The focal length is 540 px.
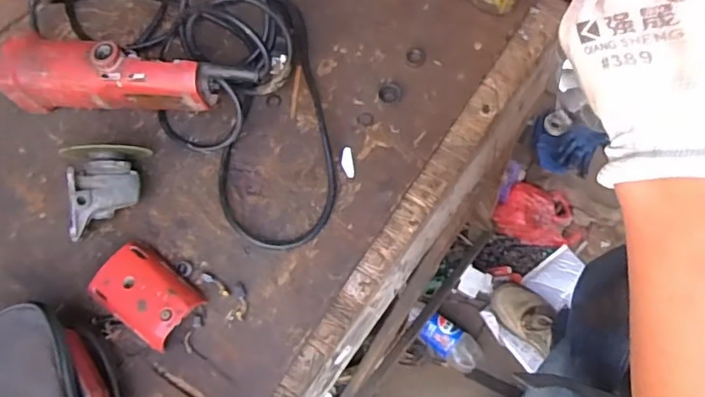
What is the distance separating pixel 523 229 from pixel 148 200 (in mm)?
947

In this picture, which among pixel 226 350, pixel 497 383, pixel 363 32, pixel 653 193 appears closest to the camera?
pixel 653 193

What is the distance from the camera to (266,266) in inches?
18.96

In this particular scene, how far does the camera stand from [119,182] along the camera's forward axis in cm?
47.5

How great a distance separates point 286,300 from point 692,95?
349 millimetres

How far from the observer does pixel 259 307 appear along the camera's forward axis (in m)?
0.471

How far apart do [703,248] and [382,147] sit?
1.073ft

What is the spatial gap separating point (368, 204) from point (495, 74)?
19.1cm

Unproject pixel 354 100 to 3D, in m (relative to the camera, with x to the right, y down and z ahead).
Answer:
(0.002, -0.098, 0.543)

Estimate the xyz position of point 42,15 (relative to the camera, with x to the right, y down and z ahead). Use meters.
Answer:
(-0.344, -0.203, 0.605)

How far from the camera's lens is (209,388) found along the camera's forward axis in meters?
0.447

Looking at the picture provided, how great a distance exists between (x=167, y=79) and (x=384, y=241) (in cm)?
24.3

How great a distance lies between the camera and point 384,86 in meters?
0.541

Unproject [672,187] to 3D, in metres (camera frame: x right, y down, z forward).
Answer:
(0.133, -0.005, 0.227)

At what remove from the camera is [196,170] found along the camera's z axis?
523mm

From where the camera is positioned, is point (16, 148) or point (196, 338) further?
point (16, 148)

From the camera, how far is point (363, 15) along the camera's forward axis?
1.902 feet

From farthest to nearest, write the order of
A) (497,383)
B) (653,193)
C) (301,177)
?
(497,383), (301,177), (653,193)

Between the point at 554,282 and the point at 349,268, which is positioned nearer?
the point at 349,268

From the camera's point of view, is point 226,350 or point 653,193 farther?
point 226,350

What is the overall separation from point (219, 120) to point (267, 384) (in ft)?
0.840

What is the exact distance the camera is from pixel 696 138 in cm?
21.5

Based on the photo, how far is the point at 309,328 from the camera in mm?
465
